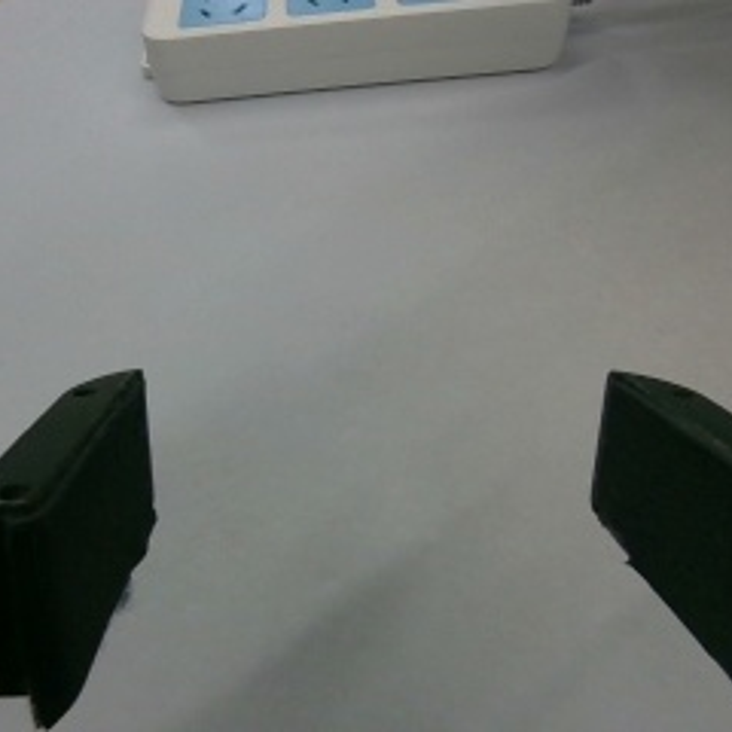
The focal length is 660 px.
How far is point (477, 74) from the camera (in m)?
0.266
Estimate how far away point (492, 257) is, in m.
0.205
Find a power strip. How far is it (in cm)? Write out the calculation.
Location: (361, 41)
Edges: (144, 51), (559, 51)
Size in the image = 559 − 144 = 415 px
True size ≈ 16.2 cm
Distance = focal length × true size ÷ size in the image = 660 × 16.2 ÷ 415 = 25.8 cm
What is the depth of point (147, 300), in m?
0.205
